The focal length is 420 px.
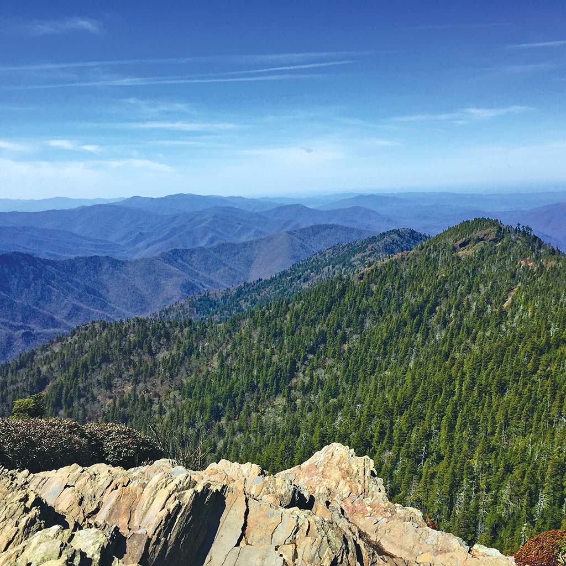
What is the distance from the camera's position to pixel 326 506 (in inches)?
1795

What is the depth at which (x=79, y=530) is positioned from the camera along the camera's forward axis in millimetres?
26531

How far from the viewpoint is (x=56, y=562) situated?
861 inches

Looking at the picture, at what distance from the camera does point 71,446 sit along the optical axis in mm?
59781

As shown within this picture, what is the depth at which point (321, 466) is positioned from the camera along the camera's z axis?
211 feet

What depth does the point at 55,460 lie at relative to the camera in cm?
5684

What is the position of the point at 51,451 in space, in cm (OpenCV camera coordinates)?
(-3149, 2293, 5672)

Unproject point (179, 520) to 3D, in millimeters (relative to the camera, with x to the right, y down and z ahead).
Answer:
(-8099, 18694, 32812)

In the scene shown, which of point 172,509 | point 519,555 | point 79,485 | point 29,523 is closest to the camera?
point 29,523

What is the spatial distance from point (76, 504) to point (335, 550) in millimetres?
22672

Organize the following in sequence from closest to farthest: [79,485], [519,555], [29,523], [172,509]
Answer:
[29,523] → [172,509] → [79,485] → [519,555]

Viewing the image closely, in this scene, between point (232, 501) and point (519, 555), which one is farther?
point (519, 555)

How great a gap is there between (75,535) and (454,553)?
116 feet

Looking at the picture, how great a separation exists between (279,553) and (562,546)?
140 feet

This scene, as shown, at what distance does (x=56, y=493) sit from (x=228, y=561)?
707 inches

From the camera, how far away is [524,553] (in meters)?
57.1

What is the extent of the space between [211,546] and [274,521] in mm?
5676

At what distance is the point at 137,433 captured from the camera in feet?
236

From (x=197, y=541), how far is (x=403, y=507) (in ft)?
102

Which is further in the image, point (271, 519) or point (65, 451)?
point (65, 451)

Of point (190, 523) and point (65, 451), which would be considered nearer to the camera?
point (190, 523)

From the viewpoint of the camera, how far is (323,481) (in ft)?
199

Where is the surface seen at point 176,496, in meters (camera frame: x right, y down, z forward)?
(-8.82, 17.61, 34.44)
